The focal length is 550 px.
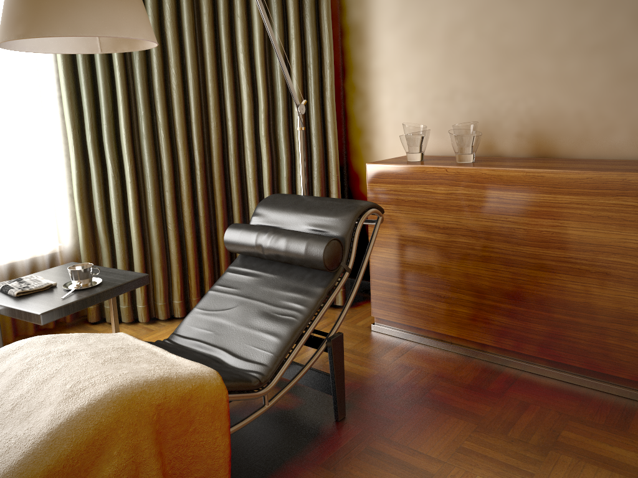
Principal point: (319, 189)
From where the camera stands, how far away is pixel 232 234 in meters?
2.35

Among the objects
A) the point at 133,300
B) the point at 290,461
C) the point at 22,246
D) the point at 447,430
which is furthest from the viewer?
the point at 133,300

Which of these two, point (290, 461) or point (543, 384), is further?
point (543, 384)

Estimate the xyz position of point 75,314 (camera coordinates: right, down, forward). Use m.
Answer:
(-1.41, 0.73, 3.19)

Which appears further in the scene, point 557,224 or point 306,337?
point 557,224

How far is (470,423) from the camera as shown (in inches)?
80.7

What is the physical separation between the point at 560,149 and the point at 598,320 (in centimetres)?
82

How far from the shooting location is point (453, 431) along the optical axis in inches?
78.9

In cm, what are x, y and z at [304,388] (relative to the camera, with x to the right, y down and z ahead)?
(-6, 85, 237)

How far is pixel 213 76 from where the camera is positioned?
10.1 ft

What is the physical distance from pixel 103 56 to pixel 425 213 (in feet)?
6.19

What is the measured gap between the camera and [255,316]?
208 cm

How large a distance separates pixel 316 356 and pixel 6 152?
77.8 inches

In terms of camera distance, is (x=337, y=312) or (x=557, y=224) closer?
(x=557, y=224)

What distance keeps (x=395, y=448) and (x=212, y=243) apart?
1.73m

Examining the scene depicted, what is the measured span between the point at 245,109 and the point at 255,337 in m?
1.51

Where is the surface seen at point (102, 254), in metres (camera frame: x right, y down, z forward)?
(-1.24, 0.38, 3.16)

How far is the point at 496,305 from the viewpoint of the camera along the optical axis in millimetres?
2442

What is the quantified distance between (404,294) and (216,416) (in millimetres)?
1359

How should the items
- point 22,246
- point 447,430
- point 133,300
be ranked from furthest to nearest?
point 133,300 → point 22,246 → point 447,430

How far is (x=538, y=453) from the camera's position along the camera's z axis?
6.10 feet

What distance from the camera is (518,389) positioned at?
227cm

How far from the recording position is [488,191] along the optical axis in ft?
7.84
